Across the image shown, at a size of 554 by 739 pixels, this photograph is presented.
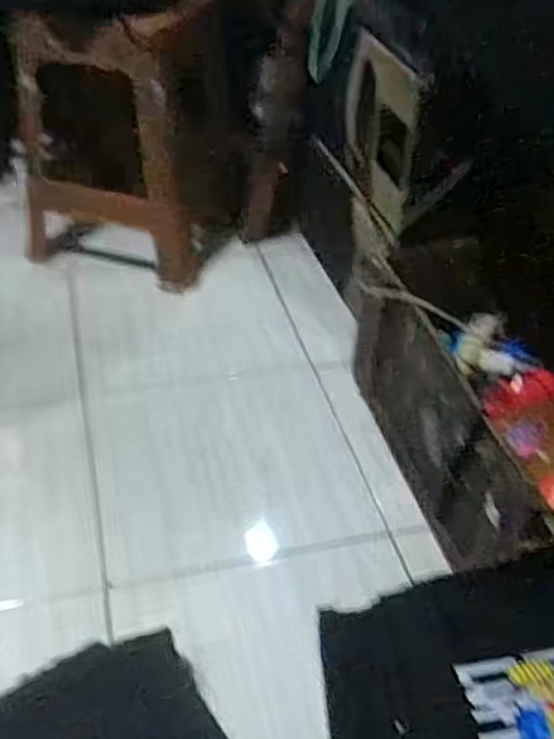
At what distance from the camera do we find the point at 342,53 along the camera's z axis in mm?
1408

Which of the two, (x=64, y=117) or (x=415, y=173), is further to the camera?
(x=64, y=117)

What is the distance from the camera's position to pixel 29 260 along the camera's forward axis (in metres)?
1.61

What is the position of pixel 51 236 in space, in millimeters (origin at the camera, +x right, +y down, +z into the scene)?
(-461, -267, 1597)

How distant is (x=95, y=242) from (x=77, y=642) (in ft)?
2.98

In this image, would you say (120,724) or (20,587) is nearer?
(120,724)

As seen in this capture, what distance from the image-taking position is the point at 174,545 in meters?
1.03

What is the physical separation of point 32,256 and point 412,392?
2.965 feet

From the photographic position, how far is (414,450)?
3.791 ft

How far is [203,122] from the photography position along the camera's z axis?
156.2 centimetres

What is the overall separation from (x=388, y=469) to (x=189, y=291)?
61.5 cm

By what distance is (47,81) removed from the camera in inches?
57.46

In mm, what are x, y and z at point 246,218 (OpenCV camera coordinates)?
(-64, -326, 1688)

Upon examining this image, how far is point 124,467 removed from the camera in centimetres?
114.8

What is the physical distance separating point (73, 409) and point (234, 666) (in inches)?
21.81

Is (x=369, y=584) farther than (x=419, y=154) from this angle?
No

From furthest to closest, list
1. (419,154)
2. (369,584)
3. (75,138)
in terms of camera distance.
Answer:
(75,138) > (419,154) > (369,584)

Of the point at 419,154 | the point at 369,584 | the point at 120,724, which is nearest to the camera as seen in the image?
the point at 120,724

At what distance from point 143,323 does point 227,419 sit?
31.8 cm

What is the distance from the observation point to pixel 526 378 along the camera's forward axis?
1.16 meters

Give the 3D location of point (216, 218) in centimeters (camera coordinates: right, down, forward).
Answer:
(-12.7, -31.7, 164.9)

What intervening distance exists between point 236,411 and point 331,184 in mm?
609

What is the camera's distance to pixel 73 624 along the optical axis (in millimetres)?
938
